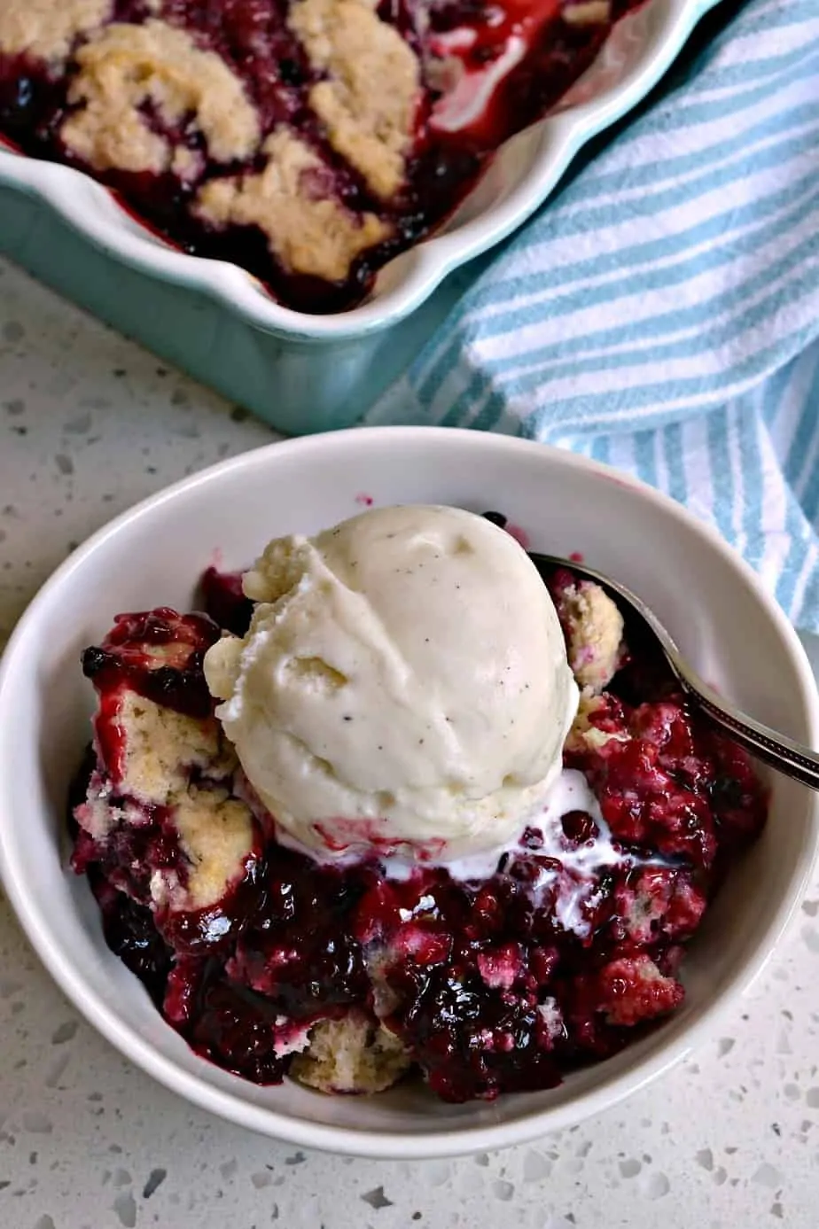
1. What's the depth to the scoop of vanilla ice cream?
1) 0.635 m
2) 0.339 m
2
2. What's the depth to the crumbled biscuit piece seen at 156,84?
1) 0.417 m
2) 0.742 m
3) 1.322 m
1
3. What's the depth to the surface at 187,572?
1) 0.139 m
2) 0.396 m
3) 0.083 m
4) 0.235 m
2
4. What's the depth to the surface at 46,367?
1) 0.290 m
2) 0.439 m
2
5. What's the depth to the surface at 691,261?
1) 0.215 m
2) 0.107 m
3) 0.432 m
3
